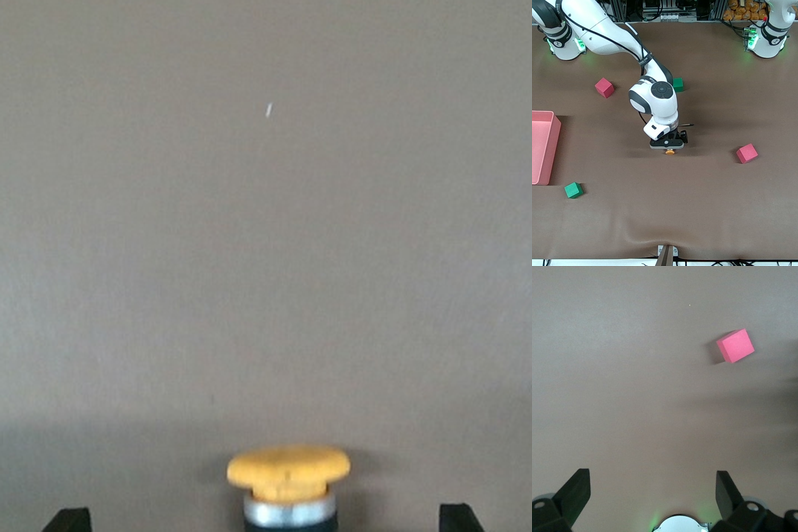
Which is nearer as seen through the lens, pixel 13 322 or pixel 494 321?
pixel 494 321

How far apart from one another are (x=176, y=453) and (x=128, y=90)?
13.8 cm

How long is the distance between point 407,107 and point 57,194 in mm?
136

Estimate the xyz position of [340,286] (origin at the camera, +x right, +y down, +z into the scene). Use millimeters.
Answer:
(27, 7, 209)

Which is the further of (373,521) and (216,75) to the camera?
(216,75)

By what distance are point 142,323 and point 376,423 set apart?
3.57 inches

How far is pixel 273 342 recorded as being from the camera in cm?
20.9

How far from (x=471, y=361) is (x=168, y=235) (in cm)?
11.8

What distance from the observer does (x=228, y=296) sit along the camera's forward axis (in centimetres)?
21.4

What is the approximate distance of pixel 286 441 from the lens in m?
0.202

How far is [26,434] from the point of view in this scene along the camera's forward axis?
21.7 centimetres

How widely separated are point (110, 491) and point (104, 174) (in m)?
0.117

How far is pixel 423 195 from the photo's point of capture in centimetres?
21.0

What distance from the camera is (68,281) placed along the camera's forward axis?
0.225 meters

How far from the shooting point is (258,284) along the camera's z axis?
0.700 ft

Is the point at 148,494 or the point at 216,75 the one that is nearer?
the point at 148,494

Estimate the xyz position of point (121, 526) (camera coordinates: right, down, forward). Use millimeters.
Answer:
(-51, 92, 205)

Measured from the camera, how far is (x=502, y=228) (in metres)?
0.204

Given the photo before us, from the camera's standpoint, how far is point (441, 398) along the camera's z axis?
0.196 m

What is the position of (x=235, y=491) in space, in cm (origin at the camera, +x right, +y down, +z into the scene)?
(-1.1, 7.8, 20.1)

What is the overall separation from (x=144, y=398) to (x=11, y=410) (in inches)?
1.98
